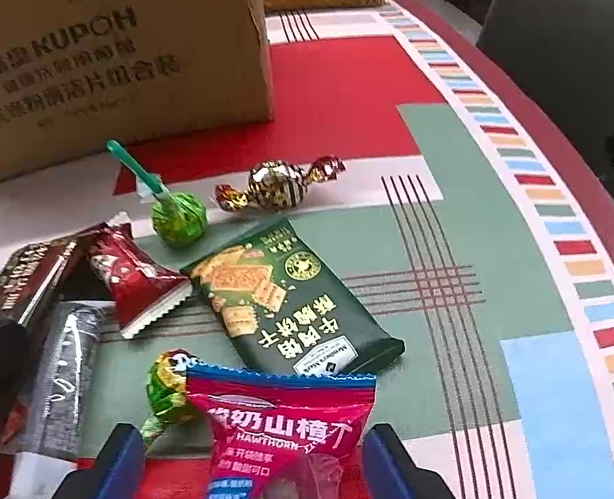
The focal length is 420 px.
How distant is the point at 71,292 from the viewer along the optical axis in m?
0.159

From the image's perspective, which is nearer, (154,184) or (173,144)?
(154,184)

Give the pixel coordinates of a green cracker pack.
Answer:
[288,299]

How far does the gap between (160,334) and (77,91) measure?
16.4 cm

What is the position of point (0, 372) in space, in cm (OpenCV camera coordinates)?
(-10.3, 3.8, 11.0)

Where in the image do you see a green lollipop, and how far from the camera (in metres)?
(179, 214), 0.178 metres

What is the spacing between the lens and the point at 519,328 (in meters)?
0.154

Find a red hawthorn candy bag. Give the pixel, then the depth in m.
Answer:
[281,462], 0.099 m

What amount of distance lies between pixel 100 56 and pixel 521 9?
0.675 m

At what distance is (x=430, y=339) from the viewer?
15.3 cm

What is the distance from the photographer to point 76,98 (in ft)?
0.719

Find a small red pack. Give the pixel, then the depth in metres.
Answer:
[132, 272], 0.159 metres

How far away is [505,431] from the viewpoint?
0.415 feet

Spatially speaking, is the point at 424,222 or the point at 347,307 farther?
the point at 424,222

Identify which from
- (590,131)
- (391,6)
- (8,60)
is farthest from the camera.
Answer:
(590,131)

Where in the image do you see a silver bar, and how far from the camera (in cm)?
(67, 374), 13.6 cm

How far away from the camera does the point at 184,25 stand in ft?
0.647

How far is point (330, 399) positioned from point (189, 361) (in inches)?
1.85

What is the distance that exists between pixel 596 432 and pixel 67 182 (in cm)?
31.4

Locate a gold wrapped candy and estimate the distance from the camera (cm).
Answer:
(278, 183), 19.6 cm

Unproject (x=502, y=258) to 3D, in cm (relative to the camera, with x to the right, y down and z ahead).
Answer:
(9.0, 0.1, 17.7)

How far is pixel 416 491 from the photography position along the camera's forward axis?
0.079m

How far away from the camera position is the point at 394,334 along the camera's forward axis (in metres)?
0.156
